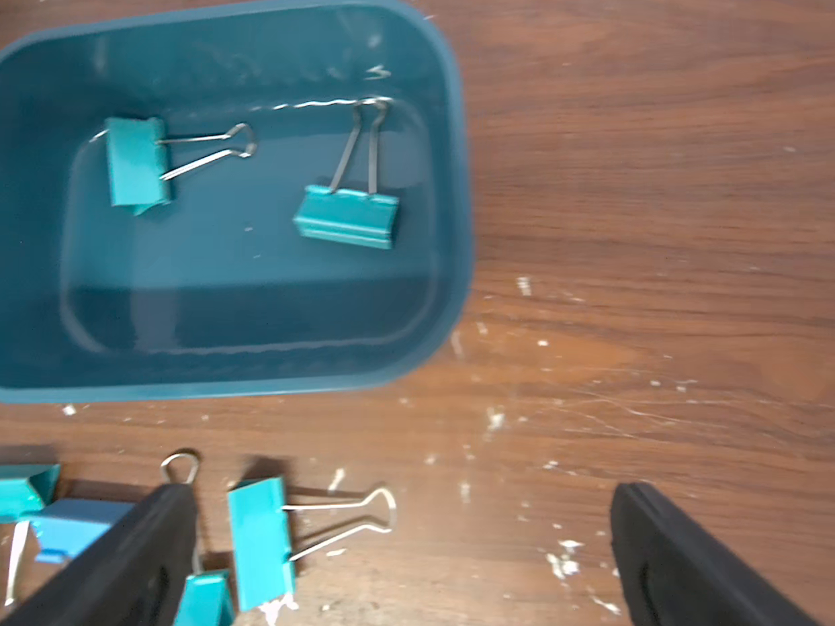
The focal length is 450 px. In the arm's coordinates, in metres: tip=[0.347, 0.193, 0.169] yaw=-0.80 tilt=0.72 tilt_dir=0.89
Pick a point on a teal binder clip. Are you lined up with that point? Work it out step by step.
Teal binder clip: pixel (343, 215)
Spot straight below the gripper: (413, 432)
Offset right in the image ~ -0.036 m
Offset up in the image ~ 0.107 m
Image right, in the arm's axes = (cos(yaw), sin(yaw)) = (cos(-0.80), sin(-0.80)) = (0.697, -0.717)
Image up, in the arm's axes = (-sin(yaw), cos(yaw)) = (0.717, 0.697)
Move = offset right * image right + offset up * image up = -0.036 * (0.697, -0.717) + 0.107 * (0.717, 0.697) = (0.052, 0.100) m
Goal = tip + move = (0.347, 0.193) + (0.052, 0.100) = (0.399, 0.293) m
Length of the move = sqrt(0.052**2 + 0.100**2) = 0.113 m
Lined up (within 0.02 m)? 0.113 >= 0.02, so no
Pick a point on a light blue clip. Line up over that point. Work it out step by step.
Light blue clip: pixel (258, 501)
Spot straight below the gripper: (413, 432)
Offset right in the image ~ -0.079 m
Offset up in the image ~ -0.032 m
Image right, in the arm's axes = (cos(yaw), sin(yaw)) = (cos(-0.80), sin(-0.80)) = (0.697, -0.717)
Image up, in the arm's axes = (-sin(yaw), cos(yaw)) = (0.717, 0.697)
Move = offset right * image right + offset up * image up = -0.079 * (0.697, -0.717) + (-0.032) * (0.717, 0.697) = (-0.078, 0.034) m
Goal = tip + move = (0.347, 0.193) + (-0.078, 0.034) = (0.269, 0.227) m
Length of the move = sqrt((-0.078)**2 + 0.034**2) = 0.085 m
Lined up before the move (within 0.02 m)? 0.085 >= 0.02, so no
